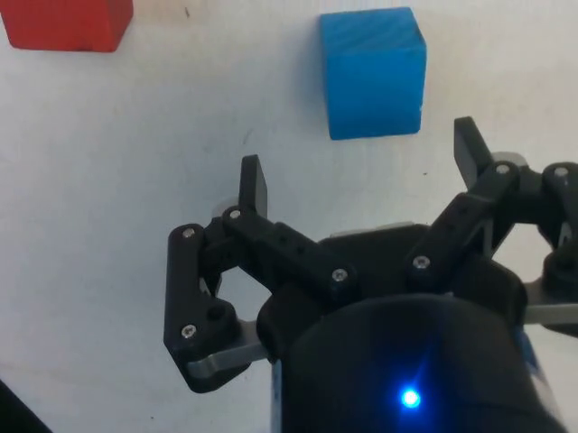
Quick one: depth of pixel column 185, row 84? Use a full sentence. Seen from the camera, pixel column 185, row 84 lies at a depth of 0.33 m.
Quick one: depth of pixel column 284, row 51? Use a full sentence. Seen from the camera, pixel column 284, row 51 lies at a depth of 0.32 m.
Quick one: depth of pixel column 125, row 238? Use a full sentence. Seen from the camera, pixel column 125, row 238 lies at a depth of 0.42 m.
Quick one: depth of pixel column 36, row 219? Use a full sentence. Seen from the camera, pixel column 36, row 219 lies at a depth of 0.40 m.
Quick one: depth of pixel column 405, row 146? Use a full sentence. Seen from the camera, pixel column 405, row 146 lies at a depth of 0.36 m.
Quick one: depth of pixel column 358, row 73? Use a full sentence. Seen from the camera, pixel column 358, row 73 lies at a depth of 0.27 m.
